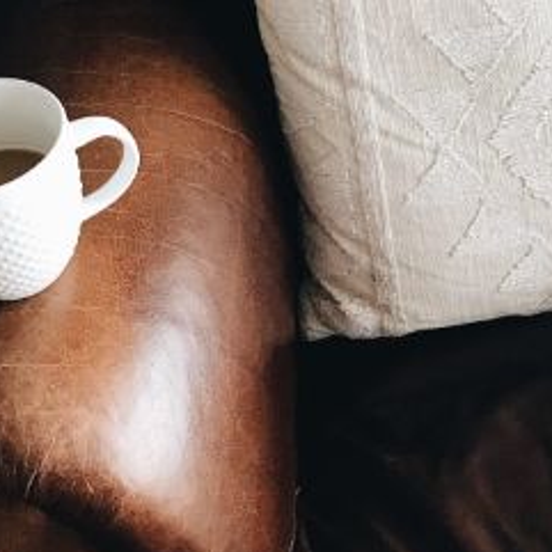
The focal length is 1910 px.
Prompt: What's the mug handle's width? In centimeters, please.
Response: about 3.3 cm

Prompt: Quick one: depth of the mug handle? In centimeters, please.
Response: about 102.6 cm

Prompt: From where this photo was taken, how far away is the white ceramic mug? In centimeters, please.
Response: about 95.2 cm

